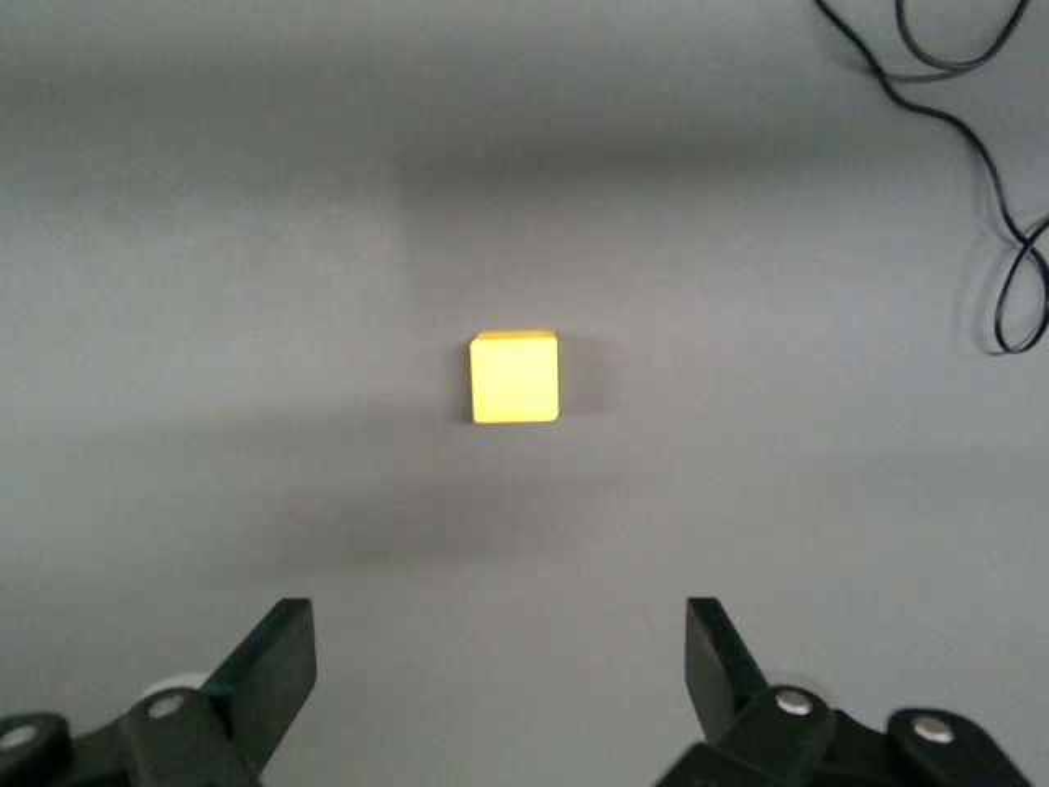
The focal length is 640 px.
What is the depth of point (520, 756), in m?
0.483
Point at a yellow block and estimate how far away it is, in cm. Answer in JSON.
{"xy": [512, 361], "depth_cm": 37.3}
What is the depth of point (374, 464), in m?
0.439
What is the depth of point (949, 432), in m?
0.435
